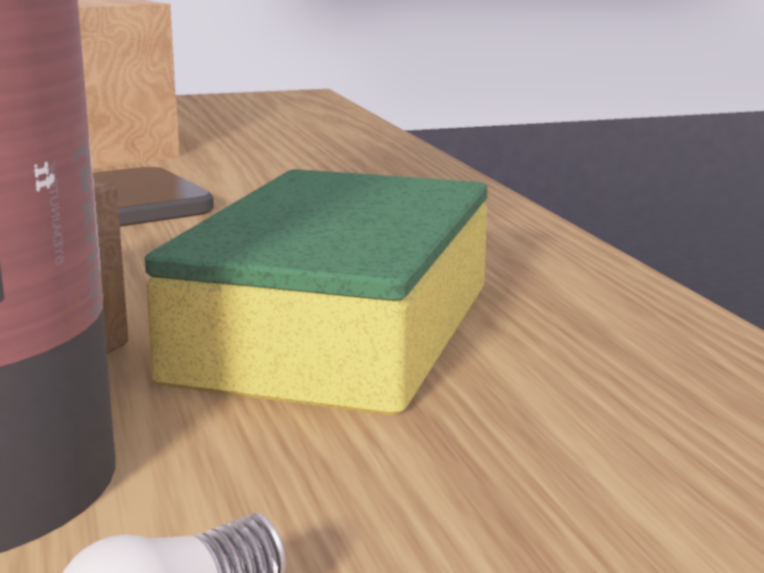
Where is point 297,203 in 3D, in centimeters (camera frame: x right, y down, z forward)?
(-2.6, -2.6, 34.0)

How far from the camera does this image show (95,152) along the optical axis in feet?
1.827

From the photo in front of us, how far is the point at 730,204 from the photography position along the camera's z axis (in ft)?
12.696

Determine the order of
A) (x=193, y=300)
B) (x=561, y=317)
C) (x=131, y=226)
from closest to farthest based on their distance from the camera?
1. (x=193, y=300)
2. (x=561, y=317)
3. (x=131, y=226)

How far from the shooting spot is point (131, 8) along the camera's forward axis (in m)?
0.548

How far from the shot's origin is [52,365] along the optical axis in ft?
0.725

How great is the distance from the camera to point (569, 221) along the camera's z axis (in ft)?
11.988

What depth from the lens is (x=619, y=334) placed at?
33.9cm

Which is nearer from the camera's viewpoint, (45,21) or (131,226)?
(45,21)

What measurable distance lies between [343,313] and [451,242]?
0.182 ft

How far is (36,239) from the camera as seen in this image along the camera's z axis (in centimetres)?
21.2

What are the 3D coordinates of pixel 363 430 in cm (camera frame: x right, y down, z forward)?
(-0.5, 3.6, 27.5)

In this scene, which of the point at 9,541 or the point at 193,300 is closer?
the point at 9,541

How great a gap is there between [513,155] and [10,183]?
178.48 inches

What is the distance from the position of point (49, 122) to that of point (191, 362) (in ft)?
0.325

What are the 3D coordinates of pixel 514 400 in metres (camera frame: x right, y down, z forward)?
(0.035, 0.031, 0.293)

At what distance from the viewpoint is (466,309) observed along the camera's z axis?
0.351 meters

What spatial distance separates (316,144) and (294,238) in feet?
1.058

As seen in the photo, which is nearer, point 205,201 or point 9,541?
point 9,541

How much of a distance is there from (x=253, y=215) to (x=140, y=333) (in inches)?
2.06

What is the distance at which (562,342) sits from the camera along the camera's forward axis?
1.092ft

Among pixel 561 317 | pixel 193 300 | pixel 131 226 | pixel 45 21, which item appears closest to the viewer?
pixel 45 21

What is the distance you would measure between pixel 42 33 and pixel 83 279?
2.02 inches
